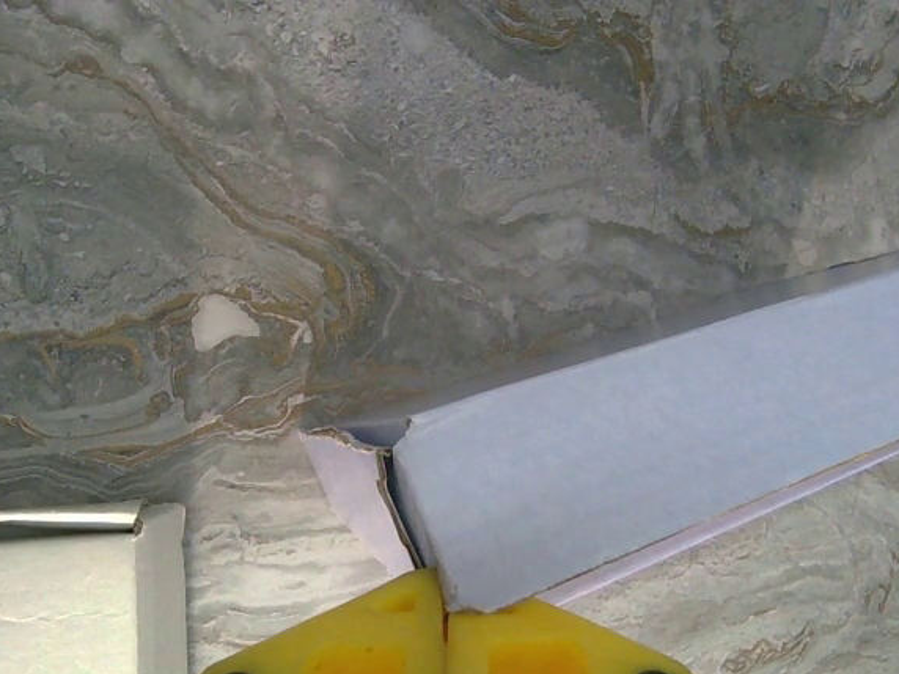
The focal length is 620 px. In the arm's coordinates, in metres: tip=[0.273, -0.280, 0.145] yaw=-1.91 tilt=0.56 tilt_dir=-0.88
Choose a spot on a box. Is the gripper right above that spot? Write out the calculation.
Box: at (629, 456)
Where the gripper would land: (330, 490)
Error right in the picture ≈ 0.026 m
Error up in the picture ≈ 0.024 m
Picture right, in the arm's axes = (cos(yaw), sin(yaw)) = (cos(-1.91), sin(-1.91)) = (-0.333, -0.943)
Picture up, in the arm's axes = (-sin(yaw), cos(yaw)) = (0.943, -0.333)
Move = error right × picture right + error up × picture up = 0.026 × (-0.333, -0.943) + 0.024 × (0.943, -0.333) = (0.014, -0.033) m
Target = tip + move = (0.273, -0.280) + (0.014, -0.033) = (0.287, -0.313) m
Distance to move = √(0.014² + (-0.033)²) = 0.036 m
Lined up (within 0.02 m)? 0.036 ≥ 0.02, so no
